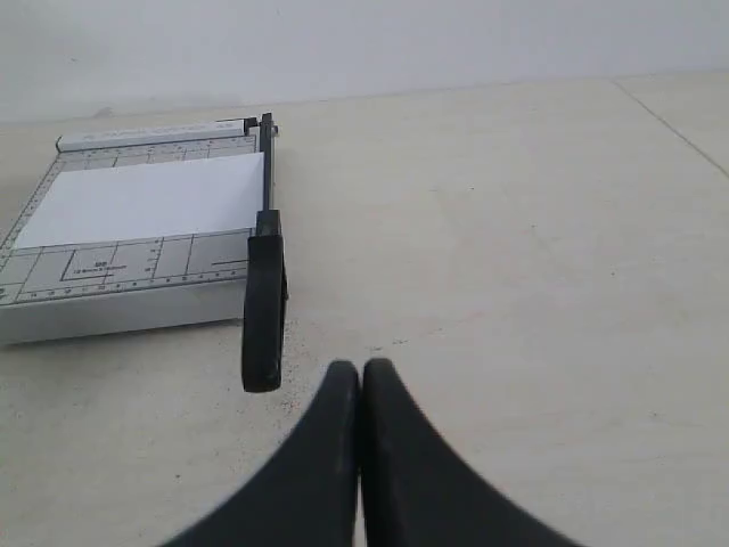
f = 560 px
Find the paper. Give the pixel, then the depth in cm.
Answer: [142, 199], 42.2 cm
Find the cutter and give the pixel.
Answer: [115, 268]
Locate the blade with one point.
Answer: [263, 285]
